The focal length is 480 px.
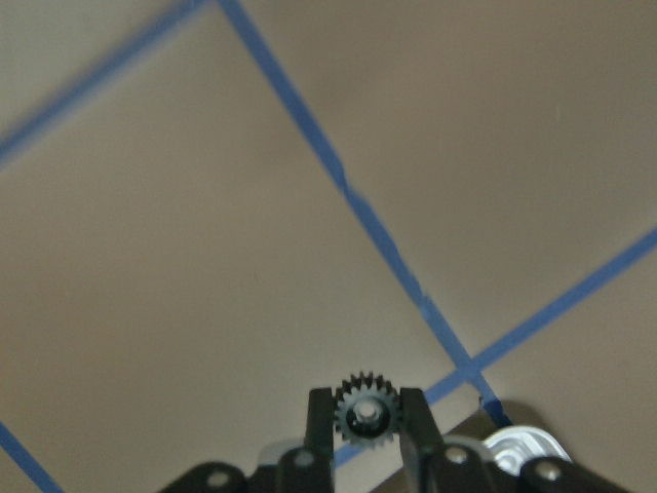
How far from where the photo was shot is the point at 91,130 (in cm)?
24.5

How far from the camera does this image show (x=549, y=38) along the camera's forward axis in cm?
24.7

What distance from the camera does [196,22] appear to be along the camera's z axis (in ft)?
0.782

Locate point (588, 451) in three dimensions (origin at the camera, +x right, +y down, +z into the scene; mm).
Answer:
(156, 124, 287)

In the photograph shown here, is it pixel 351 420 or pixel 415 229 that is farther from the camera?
pixel 415 229

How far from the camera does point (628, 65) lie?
0.251 metres

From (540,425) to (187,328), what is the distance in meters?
0.213

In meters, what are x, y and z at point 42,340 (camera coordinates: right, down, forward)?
(-0.158, 0.052, 0.262)

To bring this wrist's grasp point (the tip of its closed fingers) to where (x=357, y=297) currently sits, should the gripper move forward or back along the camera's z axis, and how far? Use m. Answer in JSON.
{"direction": "forward", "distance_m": 0.105}

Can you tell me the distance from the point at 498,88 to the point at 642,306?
0.150 m

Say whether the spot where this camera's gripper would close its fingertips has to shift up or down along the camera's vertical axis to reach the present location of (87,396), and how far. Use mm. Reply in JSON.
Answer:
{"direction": "down", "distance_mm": 27}

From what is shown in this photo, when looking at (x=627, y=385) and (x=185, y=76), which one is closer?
(x=185, y=76)

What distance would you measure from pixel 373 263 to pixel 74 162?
166 millimetres

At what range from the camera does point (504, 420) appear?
281 mm

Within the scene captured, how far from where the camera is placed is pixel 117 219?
0.829ft

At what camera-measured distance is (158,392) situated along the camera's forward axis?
0.269 m

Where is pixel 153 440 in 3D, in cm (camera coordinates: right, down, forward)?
(-10.2, 11.1, 27.3)

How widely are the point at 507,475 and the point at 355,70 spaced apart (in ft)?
0.660

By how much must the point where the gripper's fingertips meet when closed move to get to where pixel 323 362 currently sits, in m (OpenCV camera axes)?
(-0.016, 0.008, 0.110)

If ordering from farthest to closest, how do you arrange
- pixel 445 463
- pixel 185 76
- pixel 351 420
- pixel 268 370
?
1. pixel 268 370
2. pixel 185 76
3. pixel 351 420
4. pixel 445 463

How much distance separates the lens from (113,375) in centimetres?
26.7

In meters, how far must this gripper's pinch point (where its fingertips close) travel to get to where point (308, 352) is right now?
0.112

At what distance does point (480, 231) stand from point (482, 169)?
0.033m

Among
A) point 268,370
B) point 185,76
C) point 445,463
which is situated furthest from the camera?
point 268,370

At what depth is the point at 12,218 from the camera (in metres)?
0.250

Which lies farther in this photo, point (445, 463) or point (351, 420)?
point (351, 420)

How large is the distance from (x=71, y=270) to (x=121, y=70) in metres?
0.108
